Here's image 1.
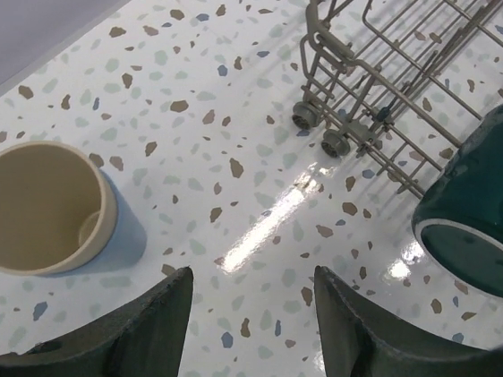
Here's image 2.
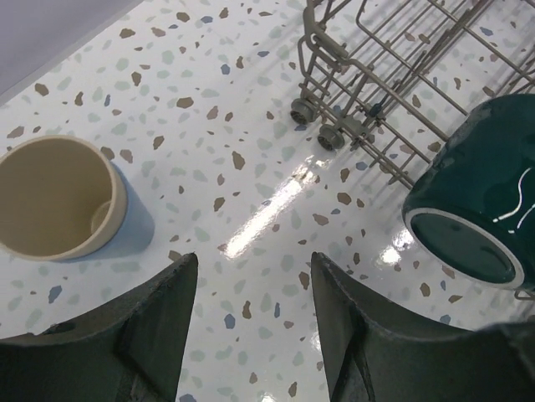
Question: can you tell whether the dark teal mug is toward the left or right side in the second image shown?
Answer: right

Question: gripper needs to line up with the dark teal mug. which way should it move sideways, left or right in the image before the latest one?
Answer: right

